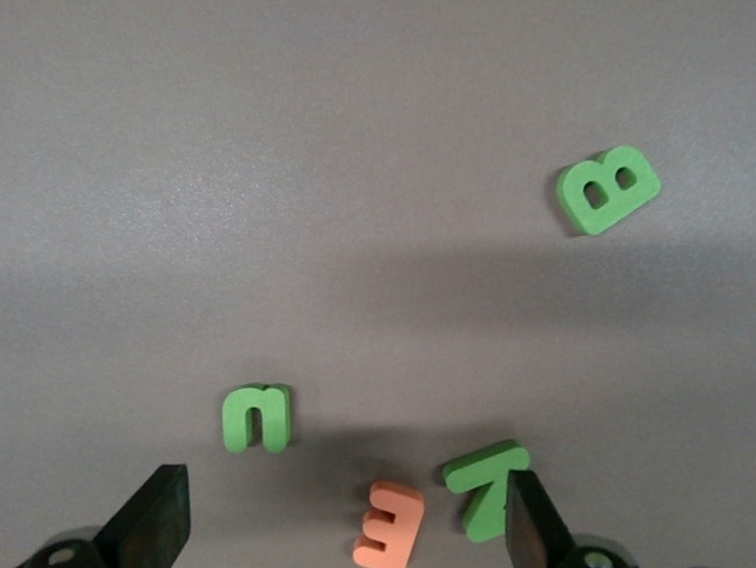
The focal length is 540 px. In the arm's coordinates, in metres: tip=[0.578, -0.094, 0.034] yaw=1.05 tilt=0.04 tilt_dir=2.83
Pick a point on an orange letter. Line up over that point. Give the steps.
Orange letter: at (392, 522)
Spot straight below the gripper: (356, 448)
Error right in the picture ≈ 0.013 m
Error up in the picture ≈ -0.026 m
Picture right, in the arm's axes = (cos(yaw), sin(yaw)) = (cos(1.05), sin(1.05)) = (0.498, 0.867)
Picture up, in the arm's axes = (-sin(yaw), cos(yaw)) = (-0.867, 0.498)
Move = error right × picture right + error up × picture up = 0.013 × (0.498, 0.867) + (-0.026) × (-0.867, 0.498) = (0.029, -0.002) m
Target = tip + move = (0.578, -0.094) + (0.029, -0.002) = (0.607, -0.096) m
Distance to move = √(0.029² + (-0.002)²) = 0.029 m
Already lined up (within 0.02 m)? 0.029 ≥ 0.02, so no
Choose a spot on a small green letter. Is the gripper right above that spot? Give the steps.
Small green letter: at (606, 190)
Spot straight below the gripper: (356, 448)
Error right in the picture ≈ 0.090 m
Error up in the picture ≈ 0.094 m
Picture right, in the arm's axes = (cos(yaw), sin(yaw)) = (cos(1.05), sin(1.05)) = (0.498, 0.867)
Picture up, in the arm's axes = (-sin(yaw), cos(yaw)) = (-0.867, 0.498)
Move = error right × picture right + error up × picture up = 0.090 × (0.498, 0.867) + 0.094 × (-0.867, 0.498) = (-0.037, 0.125) m
Target = tip + move = (0.578, -0.094) + (-0.037, 0.125) = (0.541, 0.031) m
Distance to move = √((-0.037)² + 0.125²) = 0.130 m
Lined up (within 0.02 m)? 0.130 ≥ 0.02, so no
